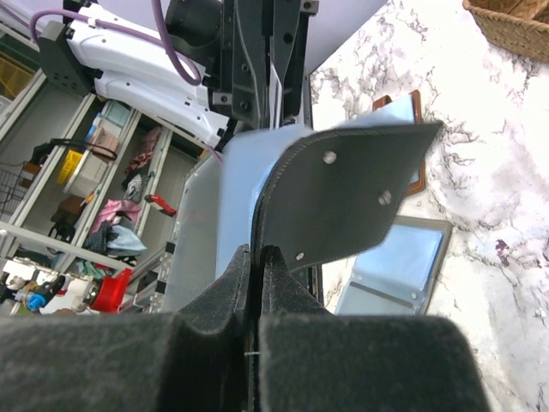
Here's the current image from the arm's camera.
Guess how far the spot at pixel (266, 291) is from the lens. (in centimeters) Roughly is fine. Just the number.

9

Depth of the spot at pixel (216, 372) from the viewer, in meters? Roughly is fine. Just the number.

0.05

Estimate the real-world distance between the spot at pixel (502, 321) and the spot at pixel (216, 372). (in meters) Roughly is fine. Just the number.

0.29

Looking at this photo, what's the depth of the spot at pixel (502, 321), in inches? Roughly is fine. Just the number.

10

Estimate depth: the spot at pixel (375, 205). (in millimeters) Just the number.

171

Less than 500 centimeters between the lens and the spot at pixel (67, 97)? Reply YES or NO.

YES

